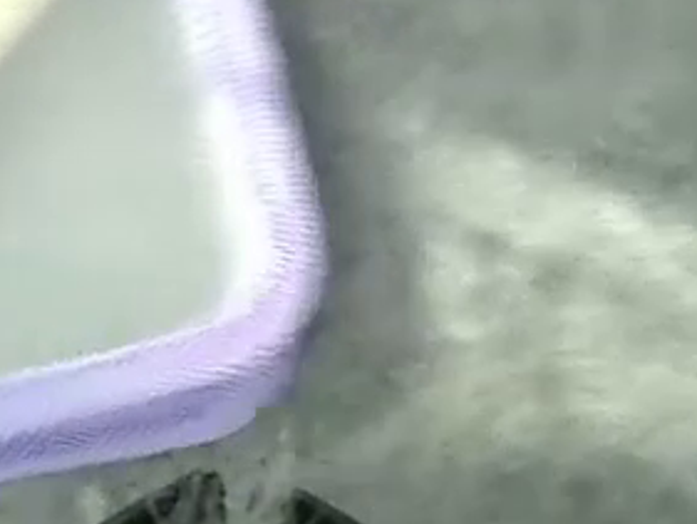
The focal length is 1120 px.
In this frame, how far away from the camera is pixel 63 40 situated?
0.683ft

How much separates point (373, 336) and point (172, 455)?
0.04 meters

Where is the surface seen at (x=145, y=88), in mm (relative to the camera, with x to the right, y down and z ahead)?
(-37, -32, 206)

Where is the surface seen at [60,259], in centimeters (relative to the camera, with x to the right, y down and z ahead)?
(-5.1, 0.0, 19.6)

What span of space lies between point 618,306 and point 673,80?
1.73 inches

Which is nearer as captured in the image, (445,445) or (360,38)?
(445,445)

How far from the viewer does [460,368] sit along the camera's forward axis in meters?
0.19

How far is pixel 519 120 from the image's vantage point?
20.5 centimetres

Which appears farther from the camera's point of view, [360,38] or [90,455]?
[360,38]

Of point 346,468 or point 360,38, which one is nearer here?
point 346,468

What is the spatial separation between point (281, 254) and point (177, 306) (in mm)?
20

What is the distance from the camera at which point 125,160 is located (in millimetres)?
202

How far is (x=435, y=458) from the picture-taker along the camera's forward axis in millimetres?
187

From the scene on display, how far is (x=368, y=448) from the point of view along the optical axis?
0.615 ft

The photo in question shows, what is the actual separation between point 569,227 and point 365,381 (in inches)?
1.79

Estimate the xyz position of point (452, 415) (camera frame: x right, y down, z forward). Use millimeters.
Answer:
(18, 26, 189)

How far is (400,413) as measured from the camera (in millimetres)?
189

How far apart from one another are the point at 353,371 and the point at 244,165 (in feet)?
0.14

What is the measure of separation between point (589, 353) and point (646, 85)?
51 mm

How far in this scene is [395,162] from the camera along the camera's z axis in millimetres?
202

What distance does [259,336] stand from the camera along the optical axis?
18.4cm
